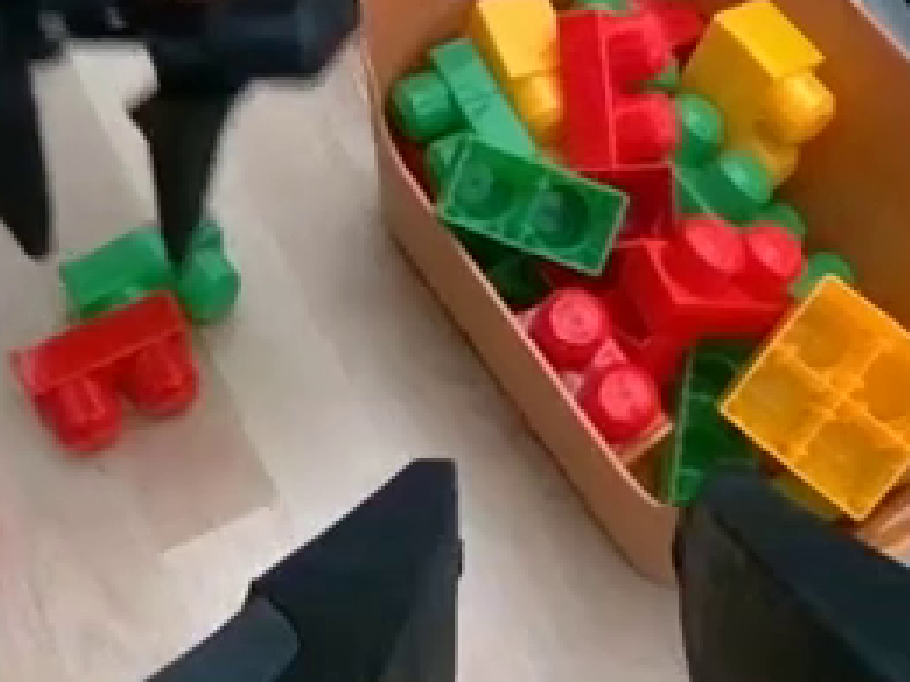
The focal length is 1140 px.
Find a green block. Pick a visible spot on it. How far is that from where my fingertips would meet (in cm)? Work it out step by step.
Where the fingertips would meet: at (583, 496), depth ~ 10.9 cm
Green block: at (523, 204), depth ~ 41.9 cm
Forward = object depth - fingertip depth = 41.9 - 10.9 = 31.0 cm
Right of the fingertips ~ 0.8 cm
Down from the fingertips ~ -5.5 cm
Distance = sqrt(forward**2 + right**2 + down**2) = sqrt(31.0**2 + 0.8**2 + (-5.5)**2) = 31.5 cm
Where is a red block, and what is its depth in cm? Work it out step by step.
Location: (120, 361)
Edges: (39, 409), (186, 343)
Size in pixels = sqrt((186 - 39)**2 + (409 - 343)**2) = 161 px
Physical size ~ 5.8 cm
Depth = focal length * physical size / size in pixels = 1140 * 5.8 / 161 = 41.1 cm
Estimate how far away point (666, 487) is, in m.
0.431
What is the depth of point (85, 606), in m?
0.409
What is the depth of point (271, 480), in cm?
44.2
